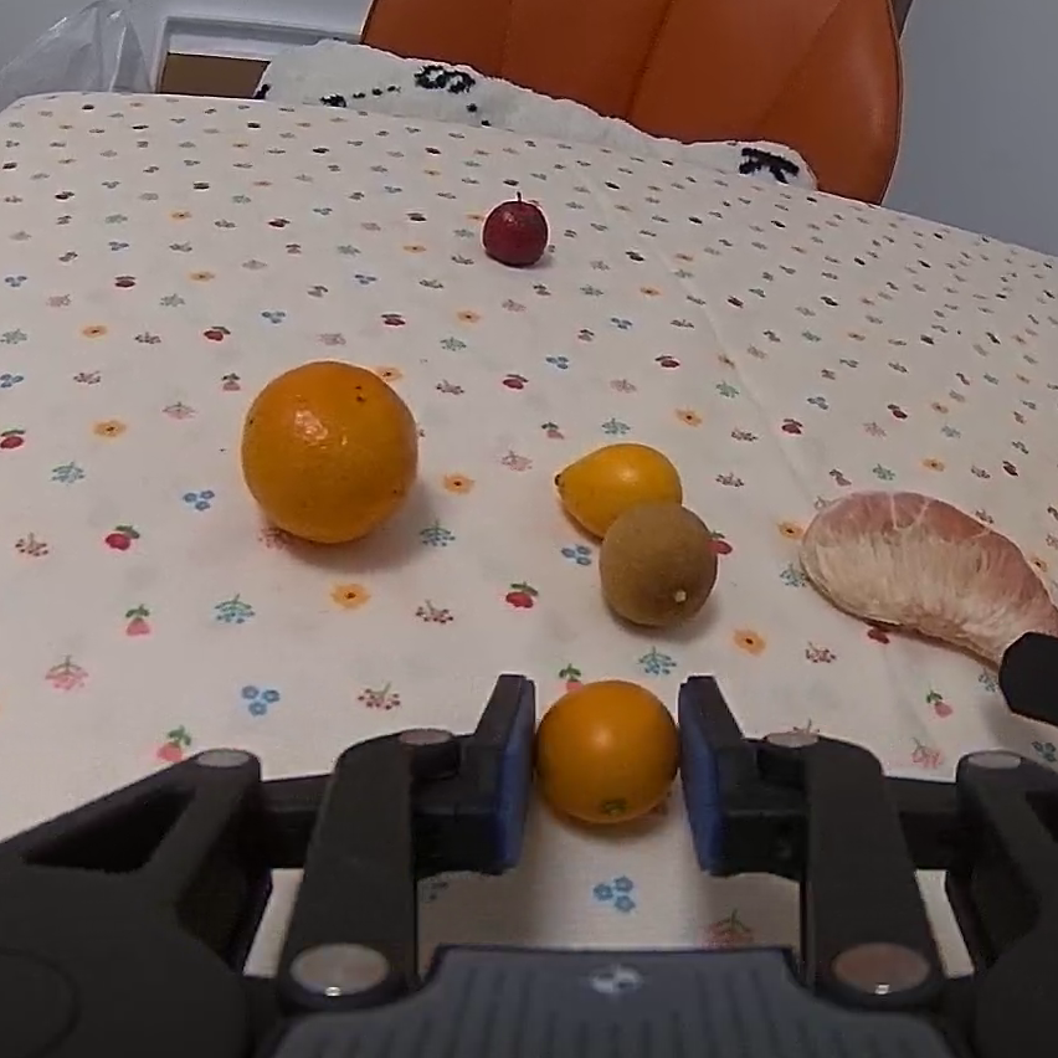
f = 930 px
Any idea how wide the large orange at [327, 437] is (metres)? 0.037 metres.
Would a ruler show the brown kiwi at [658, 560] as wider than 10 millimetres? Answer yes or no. Yes.
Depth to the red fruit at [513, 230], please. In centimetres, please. 32.2 centimetres.
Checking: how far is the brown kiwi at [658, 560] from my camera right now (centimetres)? 18.8 centimetres.
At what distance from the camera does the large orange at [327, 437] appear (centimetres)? 17.7 centimetres.
